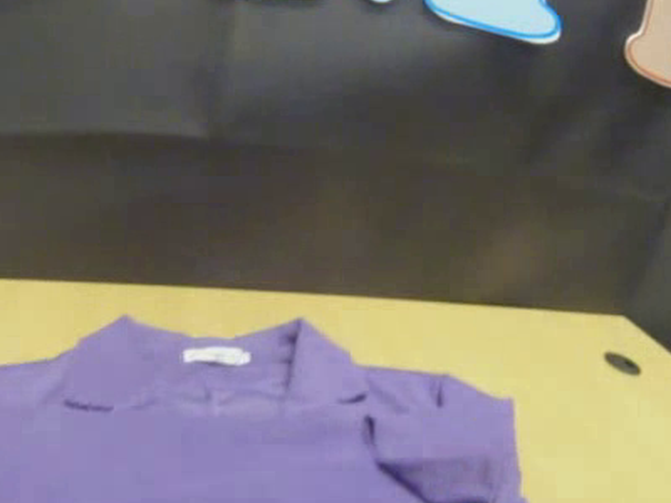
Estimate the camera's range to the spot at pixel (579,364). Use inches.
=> 24.3 inches
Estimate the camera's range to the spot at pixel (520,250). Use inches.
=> 28.4 inches
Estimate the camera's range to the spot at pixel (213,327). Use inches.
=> 21.5 inches
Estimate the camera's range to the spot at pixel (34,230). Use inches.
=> 22.1 inches
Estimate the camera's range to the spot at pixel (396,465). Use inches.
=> 12.9 inches
